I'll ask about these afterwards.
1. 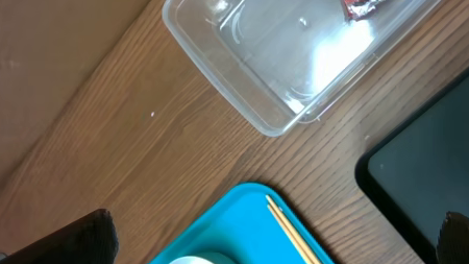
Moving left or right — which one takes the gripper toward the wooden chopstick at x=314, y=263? right
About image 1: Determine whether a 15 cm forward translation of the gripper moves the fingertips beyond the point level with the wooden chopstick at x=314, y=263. No
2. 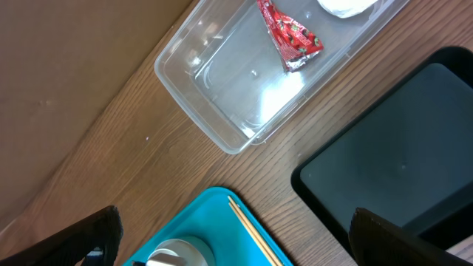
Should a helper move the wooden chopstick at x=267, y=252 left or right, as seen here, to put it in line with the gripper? left
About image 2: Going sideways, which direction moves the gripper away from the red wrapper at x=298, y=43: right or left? left
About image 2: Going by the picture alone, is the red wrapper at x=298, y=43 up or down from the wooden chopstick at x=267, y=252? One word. up
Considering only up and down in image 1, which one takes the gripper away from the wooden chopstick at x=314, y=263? up
